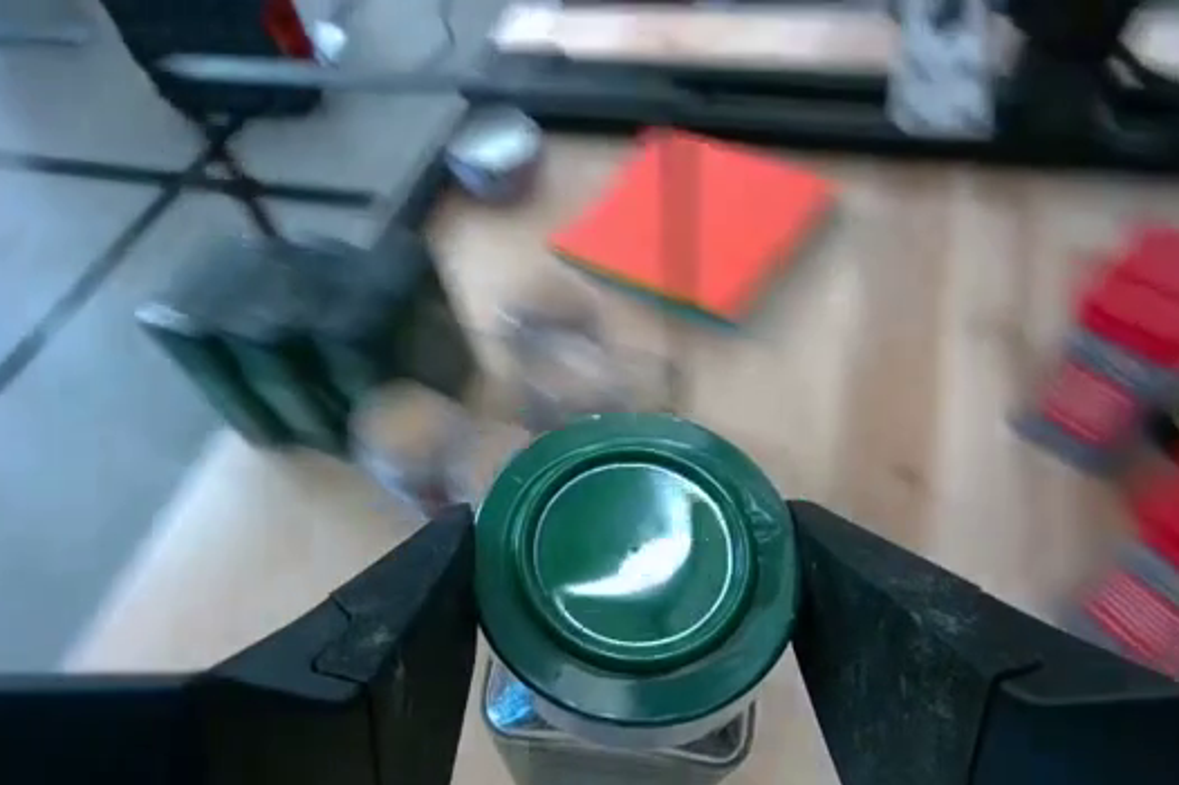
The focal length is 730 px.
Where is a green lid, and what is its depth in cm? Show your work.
Location: (637, 573)
Edge pixels: (637, 416), (637, 723)
Apparent size = 723 − 416 = 307 px
Physical size ≈ 4.0 cm
Depth = focal length × physical size ÷ apparent size = 730 × 4.0 ÷ 307 = 9.5 cm
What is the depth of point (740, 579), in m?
0.090
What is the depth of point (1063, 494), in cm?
30.6
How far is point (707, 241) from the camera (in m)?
0.405
